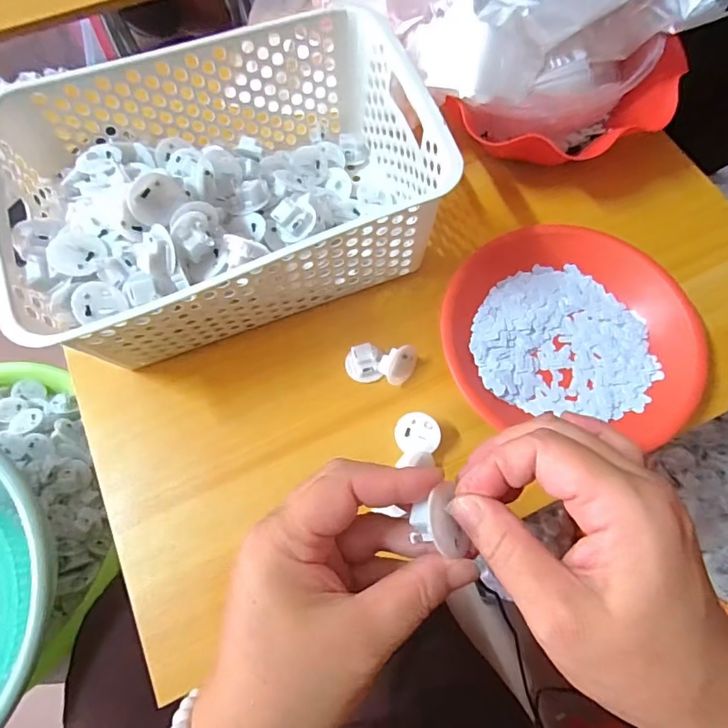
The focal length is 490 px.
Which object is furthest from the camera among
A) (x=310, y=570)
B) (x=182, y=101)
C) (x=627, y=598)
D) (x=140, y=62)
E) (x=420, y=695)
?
(x=182, y=101)

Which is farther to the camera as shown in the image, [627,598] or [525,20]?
[525,20]

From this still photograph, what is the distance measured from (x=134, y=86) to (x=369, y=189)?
19.9 centimetres

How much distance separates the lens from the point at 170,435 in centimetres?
37.8

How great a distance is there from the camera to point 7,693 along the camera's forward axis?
360 mm

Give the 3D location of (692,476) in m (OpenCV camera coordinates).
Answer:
(0.370, 0.127, 0.553)

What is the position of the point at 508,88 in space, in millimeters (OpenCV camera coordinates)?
(113, -215, 383)

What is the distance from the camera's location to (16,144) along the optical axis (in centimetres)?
35.9

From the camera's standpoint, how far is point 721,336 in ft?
1.34

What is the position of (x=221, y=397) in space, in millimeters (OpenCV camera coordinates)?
(-114, 26, 393)

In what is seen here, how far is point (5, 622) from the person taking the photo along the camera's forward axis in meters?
0.37

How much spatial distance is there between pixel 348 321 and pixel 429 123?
0.535 ft

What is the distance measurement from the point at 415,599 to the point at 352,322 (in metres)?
0.26

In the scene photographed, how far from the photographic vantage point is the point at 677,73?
16.60 inches

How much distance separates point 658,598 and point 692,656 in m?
0.02

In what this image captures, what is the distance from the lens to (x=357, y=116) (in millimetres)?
463

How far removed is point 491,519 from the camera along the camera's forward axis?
7.85 inches

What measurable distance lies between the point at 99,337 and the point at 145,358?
6.3cm

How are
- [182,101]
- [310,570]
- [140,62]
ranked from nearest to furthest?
[310,570], [140,62], [182,101]

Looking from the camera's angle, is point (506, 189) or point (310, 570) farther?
point (506, 189)

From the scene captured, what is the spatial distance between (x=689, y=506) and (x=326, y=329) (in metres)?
0.46

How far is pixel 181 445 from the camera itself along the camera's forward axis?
376 millimetres
